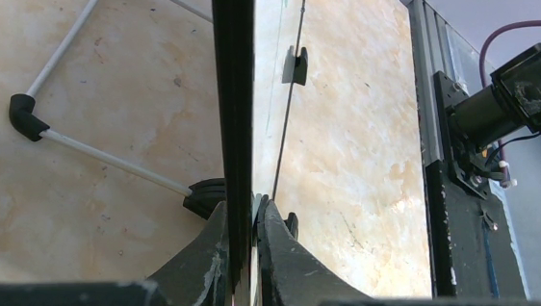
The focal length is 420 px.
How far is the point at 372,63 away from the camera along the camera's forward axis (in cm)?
49.3

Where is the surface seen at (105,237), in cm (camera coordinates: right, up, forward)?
(-8.2, -4.2, 20.1)

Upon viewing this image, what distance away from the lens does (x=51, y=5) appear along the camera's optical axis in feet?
0.808

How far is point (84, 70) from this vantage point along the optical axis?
0.785 ft

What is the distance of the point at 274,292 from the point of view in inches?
3.15

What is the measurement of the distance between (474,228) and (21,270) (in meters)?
0.415

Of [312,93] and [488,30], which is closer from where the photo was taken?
[312,93]

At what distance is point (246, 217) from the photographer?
0.097 metres

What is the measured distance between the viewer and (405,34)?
62.1cm

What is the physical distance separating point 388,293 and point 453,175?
19.8cm

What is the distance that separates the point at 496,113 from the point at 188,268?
489mm

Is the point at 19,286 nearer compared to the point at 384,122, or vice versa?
the point at 19,286

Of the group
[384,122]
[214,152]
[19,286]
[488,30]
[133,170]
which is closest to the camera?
[19,286]

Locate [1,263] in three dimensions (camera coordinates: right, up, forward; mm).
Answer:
(-114, -47, 168)

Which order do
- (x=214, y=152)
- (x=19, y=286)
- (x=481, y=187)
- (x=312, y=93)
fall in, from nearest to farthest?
1. (x=19, y=286)
2. (x=214, y=152)
3. (x=312, y=93)
4. (x=481, y=187)

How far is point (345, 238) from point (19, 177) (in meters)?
0.222

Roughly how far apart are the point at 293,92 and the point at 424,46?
0.350m

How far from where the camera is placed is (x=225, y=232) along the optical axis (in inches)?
4.54

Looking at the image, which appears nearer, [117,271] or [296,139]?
[117,271]

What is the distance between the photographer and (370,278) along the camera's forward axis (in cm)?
31.1

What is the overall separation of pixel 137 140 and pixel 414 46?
1.695 feet

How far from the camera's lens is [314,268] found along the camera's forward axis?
0.094m

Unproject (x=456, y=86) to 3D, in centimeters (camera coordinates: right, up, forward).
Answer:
(25.8, 9.3, 59.5)
